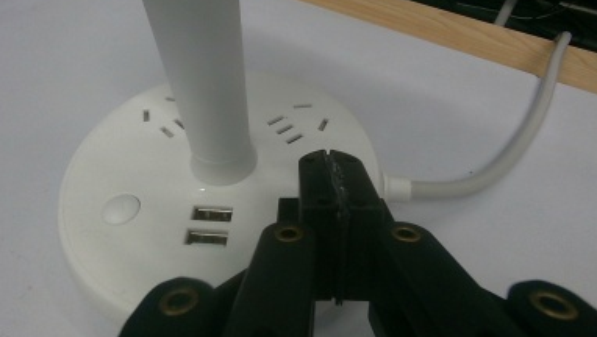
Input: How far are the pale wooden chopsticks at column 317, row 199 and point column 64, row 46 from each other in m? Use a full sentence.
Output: I can't find the pale wooden chopsticks in this picture.
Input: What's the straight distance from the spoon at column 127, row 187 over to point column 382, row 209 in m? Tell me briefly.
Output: I can't find the spoon in this picture.
Input: Please give distance of point column 180, row 209 from point column 203, row 245. Use m. Tell me briefly.
Output: About 0.016 meters.
Input: how much further back is point column 78, row 10 compared to the stem at column 197, row 70
Use m. Tell me briefly.
Output: Around 0.165 meters deeper.
